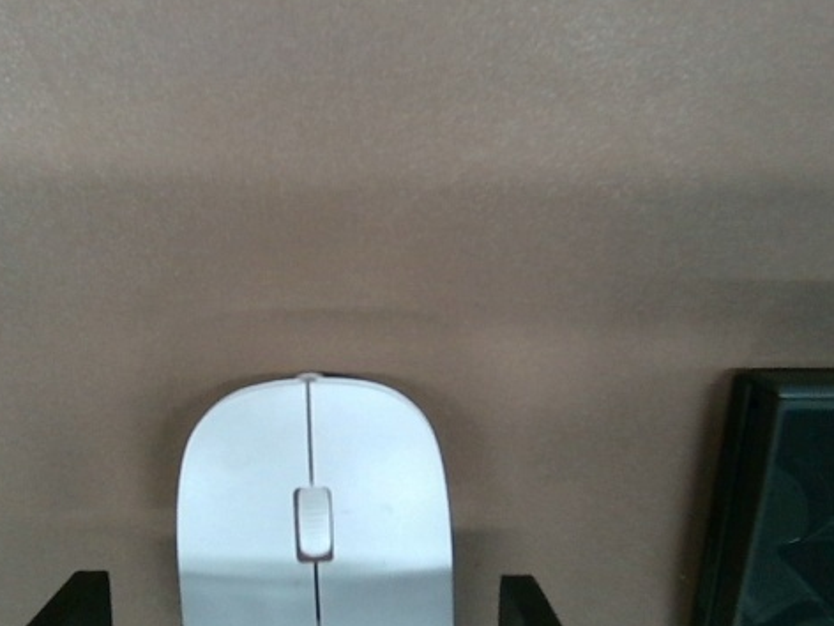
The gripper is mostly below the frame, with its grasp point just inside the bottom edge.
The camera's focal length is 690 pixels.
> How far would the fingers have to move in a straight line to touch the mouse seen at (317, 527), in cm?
4.0 centimeters
